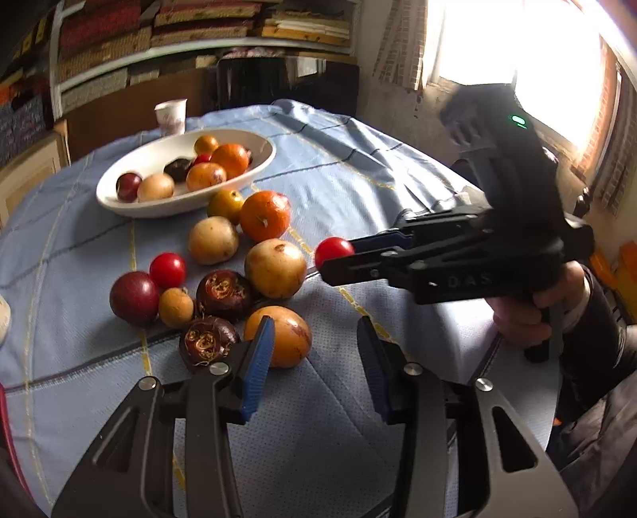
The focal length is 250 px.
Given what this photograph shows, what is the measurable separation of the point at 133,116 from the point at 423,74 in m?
1.62

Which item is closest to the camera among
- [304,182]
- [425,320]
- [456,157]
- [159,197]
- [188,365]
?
[188,365]

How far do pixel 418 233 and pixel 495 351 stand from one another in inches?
4.59

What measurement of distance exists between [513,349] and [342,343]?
0.500ft

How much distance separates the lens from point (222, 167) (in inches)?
9.90

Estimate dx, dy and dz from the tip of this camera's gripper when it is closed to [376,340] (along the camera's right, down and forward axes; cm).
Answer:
(2.6, -0.3, -3.4)

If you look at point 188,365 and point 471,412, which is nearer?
point 471,412

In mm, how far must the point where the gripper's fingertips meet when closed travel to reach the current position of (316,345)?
32

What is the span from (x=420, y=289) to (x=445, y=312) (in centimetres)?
9.3

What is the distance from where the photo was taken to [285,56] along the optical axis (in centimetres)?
101.1

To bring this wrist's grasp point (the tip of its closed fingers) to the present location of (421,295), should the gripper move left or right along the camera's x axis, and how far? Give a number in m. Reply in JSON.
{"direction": "right", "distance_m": 0.049}

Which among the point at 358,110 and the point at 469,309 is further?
the point at 358,110

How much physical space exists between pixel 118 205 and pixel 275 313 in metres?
0.20

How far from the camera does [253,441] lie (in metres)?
0.10

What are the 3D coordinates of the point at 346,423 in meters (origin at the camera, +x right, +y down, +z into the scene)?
(0.018, 0.090, 0.115)

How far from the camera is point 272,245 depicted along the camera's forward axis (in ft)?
0.56

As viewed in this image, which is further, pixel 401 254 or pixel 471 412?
pixel 401 254

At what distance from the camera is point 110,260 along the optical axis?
7.21 inches

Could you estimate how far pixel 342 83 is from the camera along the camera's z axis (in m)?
1.31

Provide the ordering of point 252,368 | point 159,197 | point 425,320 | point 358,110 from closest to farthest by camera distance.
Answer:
point 252,368 → point 425,320 → point 159,197 → point 358,110

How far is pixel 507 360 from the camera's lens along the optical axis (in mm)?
140

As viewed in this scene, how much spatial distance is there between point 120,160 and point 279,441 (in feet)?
1.36

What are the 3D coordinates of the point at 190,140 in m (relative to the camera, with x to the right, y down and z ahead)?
(-0.219, -0.215, 0.351)

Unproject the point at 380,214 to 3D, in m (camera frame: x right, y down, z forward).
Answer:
(0.076, -0.056, 0.277)

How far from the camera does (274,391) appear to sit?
0.13 m

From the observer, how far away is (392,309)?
0.18 m

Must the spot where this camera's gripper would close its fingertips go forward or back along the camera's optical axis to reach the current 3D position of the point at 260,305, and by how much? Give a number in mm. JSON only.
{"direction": "forward", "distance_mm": 44}
